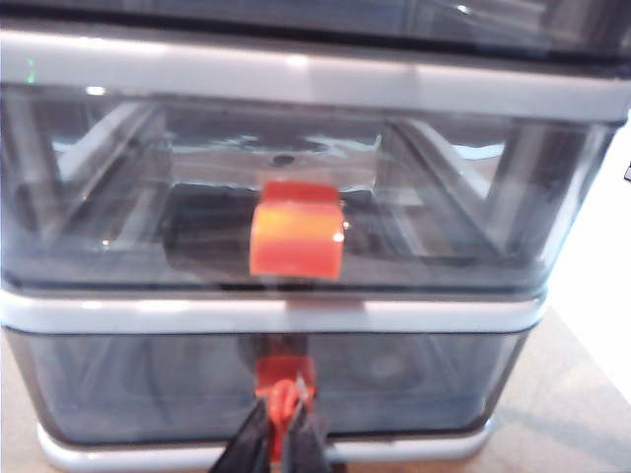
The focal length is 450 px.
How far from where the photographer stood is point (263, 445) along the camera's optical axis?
0.268 ft

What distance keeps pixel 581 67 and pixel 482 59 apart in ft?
0.081

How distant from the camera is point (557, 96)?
10.9 cm

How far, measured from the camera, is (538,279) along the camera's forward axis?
131mm

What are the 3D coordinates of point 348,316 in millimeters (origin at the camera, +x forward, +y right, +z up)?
(115, 6, -20)

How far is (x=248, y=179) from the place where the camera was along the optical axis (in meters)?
0.104

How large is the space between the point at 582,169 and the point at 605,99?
0.060 feet

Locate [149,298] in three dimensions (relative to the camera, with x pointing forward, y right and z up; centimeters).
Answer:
(11.0, -4.3, -1.5)

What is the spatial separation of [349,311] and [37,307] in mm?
76

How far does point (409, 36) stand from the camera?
10.3 cm

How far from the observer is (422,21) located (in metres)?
0.102

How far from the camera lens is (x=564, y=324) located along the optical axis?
21.1cm

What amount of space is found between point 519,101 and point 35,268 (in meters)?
0.124

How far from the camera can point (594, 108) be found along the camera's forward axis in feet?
0.363

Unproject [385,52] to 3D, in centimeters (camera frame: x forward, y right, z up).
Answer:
(10.3, 1.4, 4.3)

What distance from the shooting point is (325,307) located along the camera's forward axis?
11.4 centimetres
